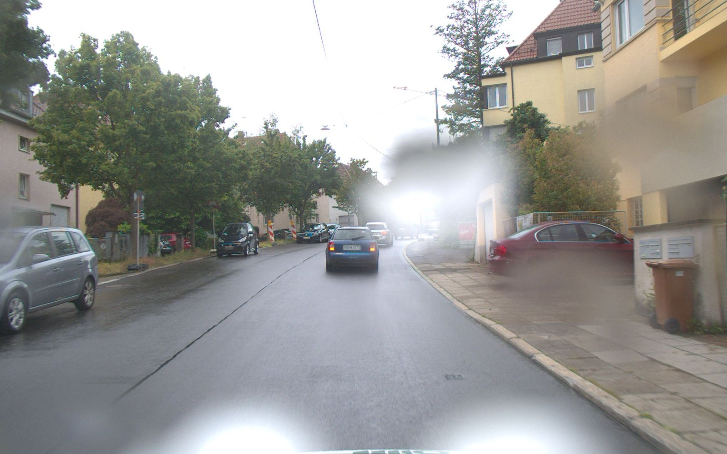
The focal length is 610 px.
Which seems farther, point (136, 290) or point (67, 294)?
point (136, 290)

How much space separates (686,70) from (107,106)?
1848cm

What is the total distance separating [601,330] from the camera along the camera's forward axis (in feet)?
26.9

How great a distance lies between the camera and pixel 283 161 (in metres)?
43.9

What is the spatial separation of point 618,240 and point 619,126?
7.45m

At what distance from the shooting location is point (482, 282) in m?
15.1

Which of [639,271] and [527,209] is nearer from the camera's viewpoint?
[639,271]

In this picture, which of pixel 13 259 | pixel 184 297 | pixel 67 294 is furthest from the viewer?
pixel 184 297

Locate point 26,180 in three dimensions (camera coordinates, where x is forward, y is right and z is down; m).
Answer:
(30.55, -17.13, -2.03)

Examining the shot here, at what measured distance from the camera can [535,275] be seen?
534 inches

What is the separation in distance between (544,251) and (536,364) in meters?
7.06

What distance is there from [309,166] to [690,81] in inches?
1414

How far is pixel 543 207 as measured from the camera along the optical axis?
17499 millimetres

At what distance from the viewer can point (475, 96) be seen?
58.8m

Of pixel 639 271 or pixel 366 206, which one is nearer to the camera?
pixel 639 271

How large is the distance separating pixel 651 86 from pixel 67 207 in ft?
98.4

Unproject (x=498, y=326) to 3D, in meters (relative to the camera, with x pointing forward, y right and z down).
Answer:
(8.99, 1.90, 1.45)

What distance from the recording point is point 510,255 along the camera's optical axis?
13588 millimetres

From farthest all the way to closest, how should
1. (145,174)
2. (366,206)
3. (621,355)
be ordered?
(366,206)
(145,174)
(621,355)

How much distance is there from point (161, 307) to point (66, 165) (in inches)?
441

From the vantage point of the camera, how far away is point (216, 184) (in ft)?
92.3

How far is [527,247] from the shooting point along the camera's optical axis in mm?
13552

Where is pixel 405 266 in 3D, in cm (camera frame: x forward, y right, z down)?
(2179, 130, 145)
